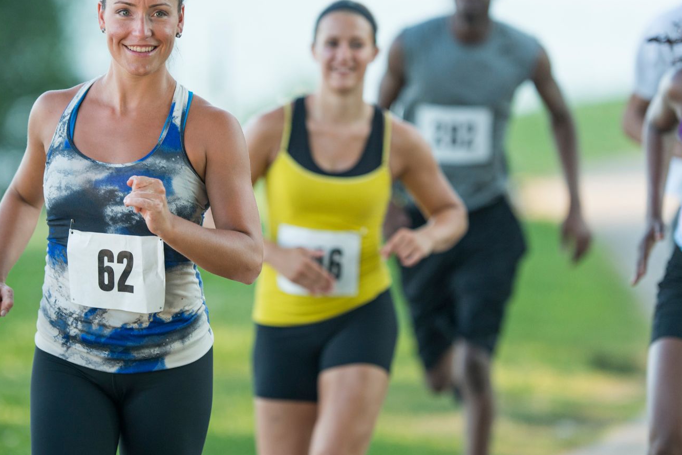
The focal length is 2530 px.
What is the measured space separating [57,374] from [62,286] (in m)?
0.25

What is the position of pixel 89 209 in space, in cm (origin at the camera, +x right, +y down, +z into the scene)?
(-67, -5, 676)

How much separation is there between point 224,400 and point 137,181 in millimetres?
12022

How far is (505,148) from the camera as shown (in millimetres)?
13619

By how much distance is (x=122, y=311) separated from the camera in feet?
22.3

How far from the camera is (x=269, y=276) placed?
33.3ft

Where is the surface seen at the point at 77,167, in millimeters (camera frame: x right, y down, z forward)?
(-707, -162, 6775)

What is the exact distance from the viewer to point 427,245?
31.9ft

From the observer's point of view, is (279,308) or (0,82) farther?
(0,82)

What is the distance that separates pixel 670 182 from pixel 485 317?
208 centimetres

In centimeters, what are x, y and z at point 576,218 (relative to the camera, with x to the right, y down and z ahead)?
(127, -5, 1361)

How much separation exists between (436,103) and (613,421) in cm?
685

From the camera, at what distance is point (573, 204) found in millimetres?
13748

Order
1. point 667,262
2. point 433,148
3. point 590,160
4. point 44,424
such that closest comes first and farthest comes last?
1. point 44,424
2. point 667,262
3. point 433,148
4. point 590,160

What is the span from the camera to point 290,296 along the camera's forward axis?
9.94 metres

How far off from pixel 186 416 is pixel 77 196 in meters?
0.69

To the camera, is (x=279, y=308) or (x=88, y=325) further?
(x=279, y=308)

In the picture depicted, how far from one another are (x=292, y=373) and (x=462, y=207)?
108cm

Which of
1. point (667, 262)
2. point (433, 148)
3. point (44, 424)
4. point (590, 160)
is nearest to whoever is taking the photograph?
point (44, 424)

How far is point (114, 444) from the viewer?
22.6 ft

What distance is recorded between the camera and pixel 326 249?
978 cm

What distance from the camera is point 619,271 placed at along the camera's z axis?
34.2m
